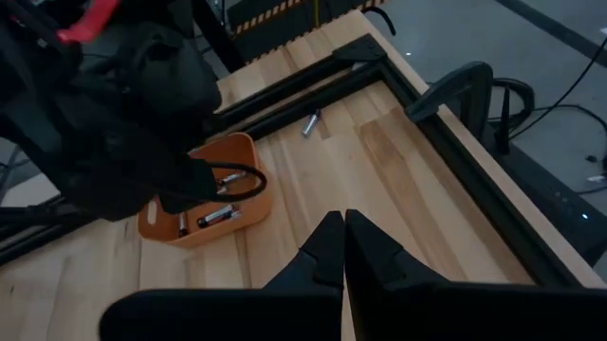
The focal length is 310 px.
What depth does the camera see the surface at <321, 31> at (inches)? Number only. 21.0
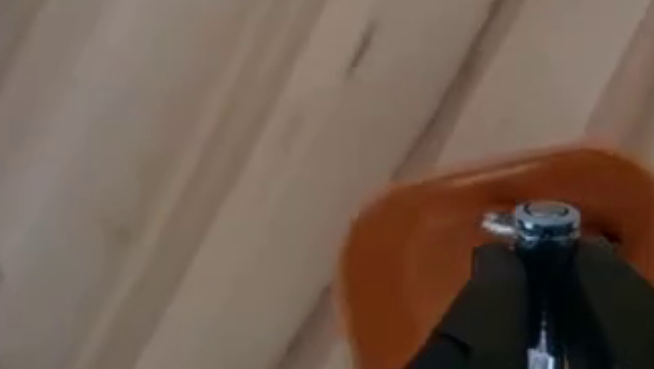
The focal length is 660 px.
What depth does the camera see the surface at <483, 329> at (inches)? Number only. 2.9
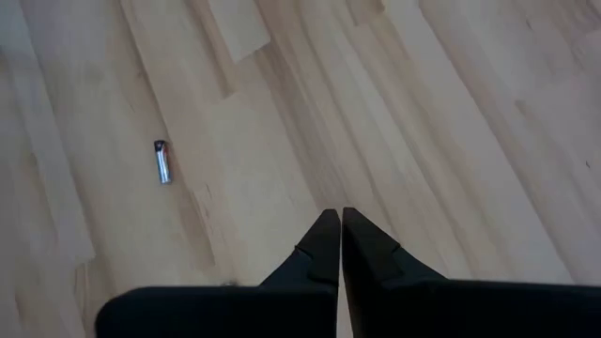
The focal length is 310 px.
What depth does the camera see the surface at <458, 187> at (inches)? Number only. 9.0
